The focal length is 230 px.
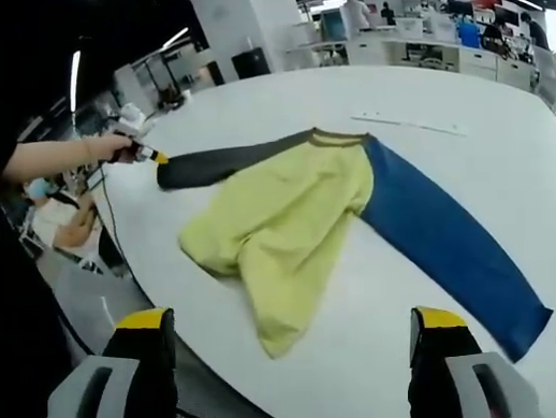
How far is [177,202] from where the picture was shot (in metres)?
0.499

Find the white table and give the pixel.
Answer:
[489,135]

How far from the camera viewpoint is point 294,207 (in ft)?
1.108

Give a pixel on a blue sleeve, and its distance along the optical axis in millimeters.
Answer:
(452, 243), 223 millimeters

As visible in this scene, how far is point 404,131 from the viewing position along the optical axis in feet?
1.369

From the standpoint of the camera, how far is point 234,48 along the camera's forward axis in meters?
2.530

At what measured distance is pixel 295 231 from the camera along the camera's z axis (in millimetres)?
308

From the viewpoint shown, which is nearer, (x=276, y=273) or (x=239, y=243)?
(x=276, y=273)

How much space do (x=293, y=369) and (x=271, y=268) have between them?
4.85 inches

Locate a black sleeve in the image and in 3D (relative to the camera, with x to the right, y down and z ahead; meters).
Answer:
[225,162], at (-0.126, -0.111, 0.531)

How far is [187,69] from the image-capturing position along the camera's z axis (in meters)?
4.637

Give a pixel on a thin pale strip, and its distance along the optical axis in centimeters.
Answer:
(409,124), 43.1 centimeters

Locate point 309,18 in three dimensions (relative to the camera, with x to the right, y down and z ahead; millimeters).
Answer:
(657, -4519, 3959)

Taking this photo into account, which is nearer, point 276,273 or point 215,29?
point 276,273

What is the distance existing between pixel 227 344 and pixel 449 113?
2.200ft

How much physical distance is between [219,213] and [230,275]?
13.8 cm

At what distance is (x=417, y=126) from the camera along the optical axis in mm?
420

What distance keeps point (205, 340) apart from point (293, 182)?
0.283m

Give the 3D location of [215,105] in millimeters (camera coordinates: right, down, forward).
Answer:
(-323, -520, 1039)

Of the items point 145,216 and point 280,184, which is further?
point 145,216

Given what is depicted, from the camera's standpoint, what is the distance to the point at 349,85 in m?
0.701
